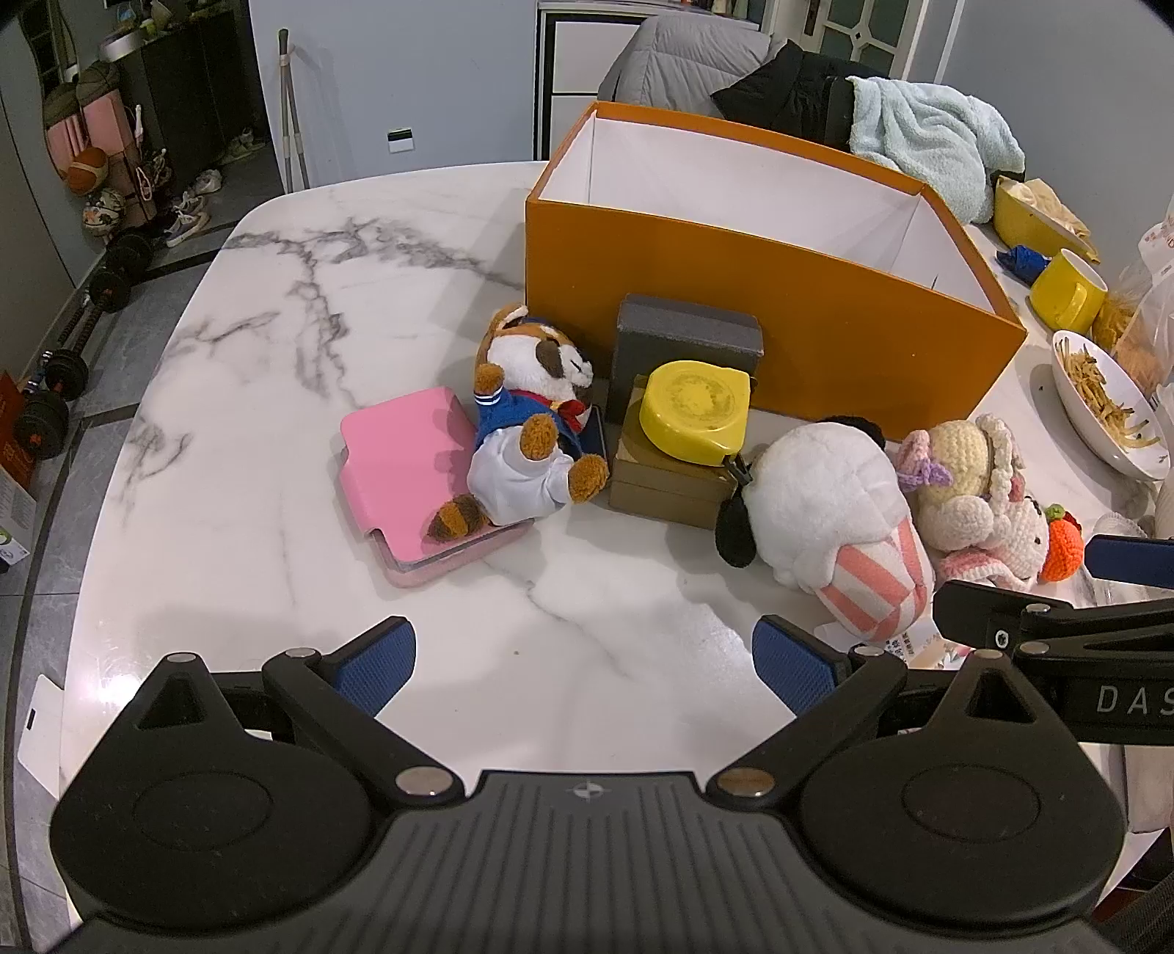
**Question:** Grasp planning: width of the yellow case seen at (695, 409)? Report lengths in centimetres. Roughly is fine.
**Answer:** 5 cm or so.

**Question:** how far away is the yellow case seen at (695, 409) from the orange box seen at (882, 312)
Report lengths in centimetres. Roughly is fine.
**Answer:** Close to 12 cm.

